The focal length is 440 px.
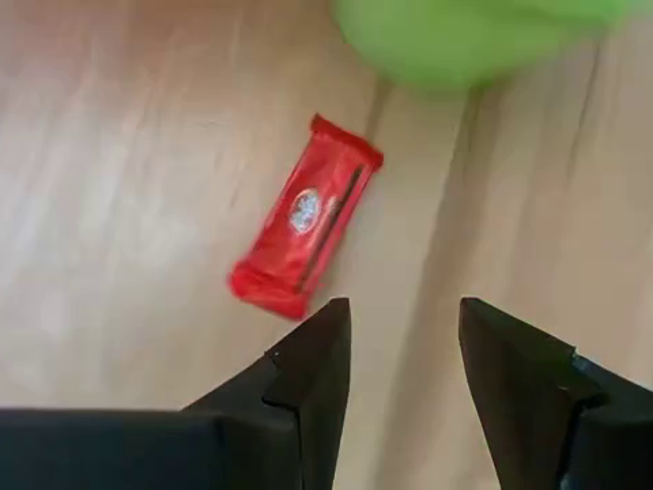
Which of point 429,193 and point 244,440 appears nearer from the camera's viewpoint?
point 244,440

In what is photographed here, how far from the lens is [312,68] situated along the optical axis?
0.698ft

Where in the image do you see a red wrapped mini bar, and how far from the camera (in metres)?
(305, 217), 0.207 metres

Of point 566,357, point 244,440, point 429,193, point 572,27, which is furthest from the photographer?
point 429,193

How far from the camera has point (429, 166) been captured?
8.81 inches

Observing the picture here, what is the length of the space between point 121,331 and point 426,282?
14.2 cm

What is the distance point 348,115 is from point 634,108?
183mm

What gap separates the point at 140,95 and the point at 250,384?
169 millimetres

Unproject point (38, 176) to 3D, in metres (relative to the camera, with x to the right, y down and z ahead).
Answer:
(-0.116, -0.028, 0.188)

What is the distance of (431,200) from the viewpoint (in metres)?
0.224

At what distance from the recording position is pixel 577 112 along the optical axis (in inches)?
9.62

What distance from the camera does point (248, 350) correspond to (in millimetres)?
205

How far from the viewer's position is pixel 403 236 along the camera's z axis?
220 millimetres

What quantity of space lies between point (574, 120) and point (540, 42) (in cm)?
12.5

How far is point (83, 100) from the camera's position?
192mm

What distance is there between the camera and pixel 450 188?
0.741 feet

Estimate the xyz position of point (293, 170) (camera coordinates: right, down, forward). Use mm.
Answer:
(-15, -35, 209)

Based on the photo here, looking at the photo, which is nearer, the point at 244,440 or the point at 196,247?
the point at 244,440
